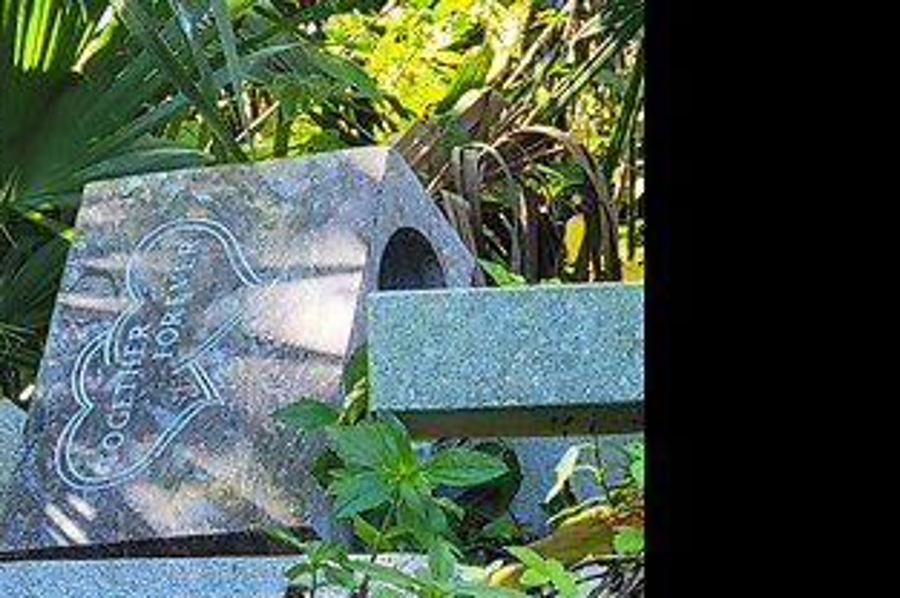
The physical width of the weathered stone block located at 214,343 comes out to 44.7 centimetres.
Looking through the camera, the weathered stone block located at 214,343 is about 365.7 centimetres away.
